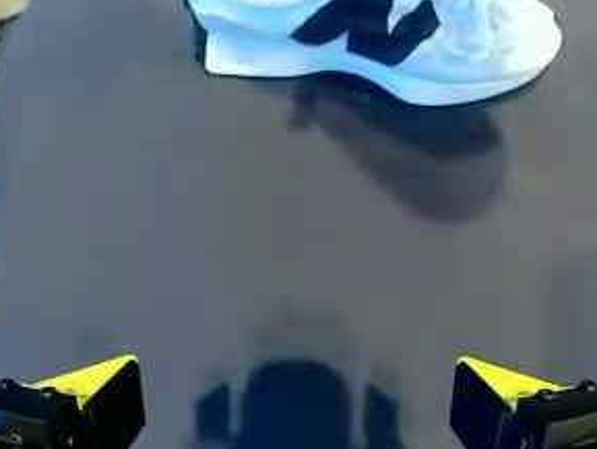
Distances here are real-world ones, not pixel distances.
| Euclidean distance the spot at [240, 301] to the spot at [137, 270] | 0.076m. |
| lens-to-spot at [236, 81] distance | 0.322m. |
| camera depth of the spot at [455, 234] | 0.286m. |
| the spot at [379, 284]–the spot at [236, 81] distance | 0.185m. |
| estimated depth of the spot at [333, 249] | 0.286m. |
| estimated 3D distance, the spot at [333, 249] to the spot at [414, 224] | 0.058m. |
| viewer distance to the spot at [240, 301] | 0.278m. |
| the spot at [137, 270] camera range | 0.285m. |
